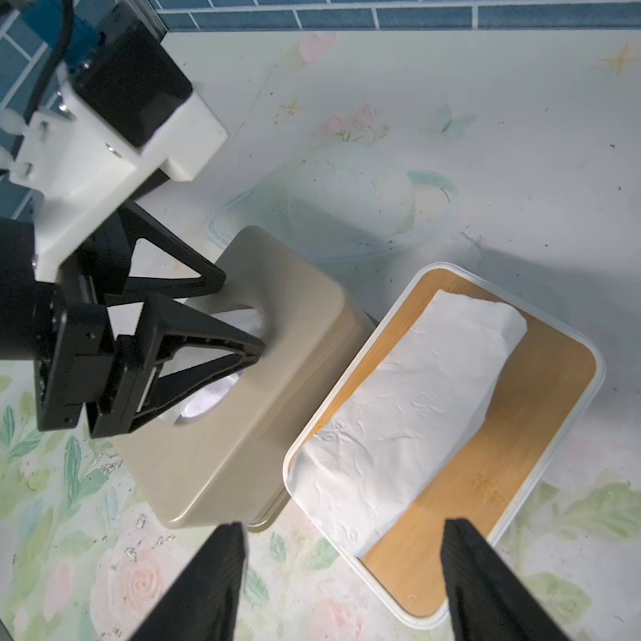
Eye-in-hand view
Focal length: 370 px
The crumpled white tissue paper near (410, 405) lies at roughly 18 centimetres from the camera.
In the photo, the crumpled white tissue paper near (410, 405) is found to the right of the gripper.
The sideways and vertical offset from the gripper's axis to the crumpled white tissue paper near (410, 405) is 4 centimetres right and 3 centimetres down.
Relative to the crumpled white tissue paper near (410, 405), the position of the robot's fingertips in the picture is lower.
